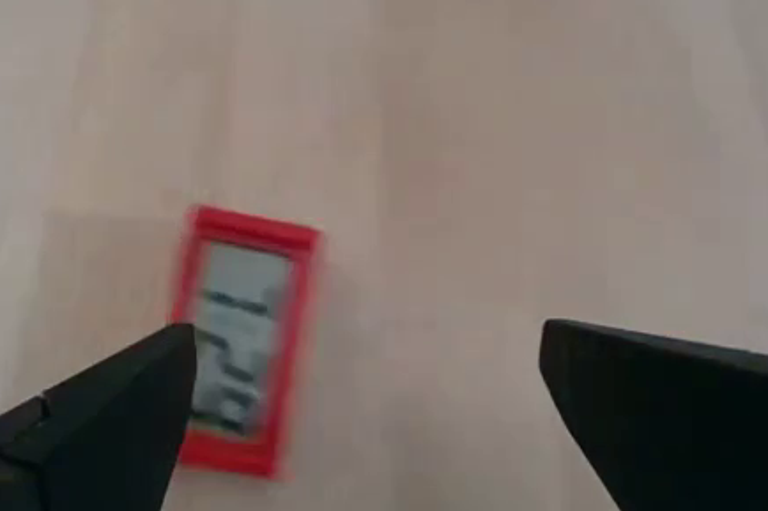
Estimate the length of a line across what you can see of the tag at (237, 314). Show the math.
Physical span ≈ 6.2 cm
Endpoints: (207, 467), (257, 216)
Span in pixels = √((257 - 207)² + (467 - 216)²) = 256 px
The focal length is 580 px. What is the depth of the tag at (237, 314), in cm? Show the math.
Depth = focal length · physical span / span in pixels = 580 · 6.2 / 256 = 14.0 cm
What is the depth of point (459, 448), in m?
0.15
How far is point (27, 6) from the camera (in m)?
0.18
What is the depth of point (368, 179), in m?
0.17
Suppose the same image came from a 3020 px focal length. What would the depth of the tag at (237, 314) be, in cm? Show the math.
Depth = focal length · physical span / span in pixels = 3020 · 6.2 / 256 = 73.1 cm
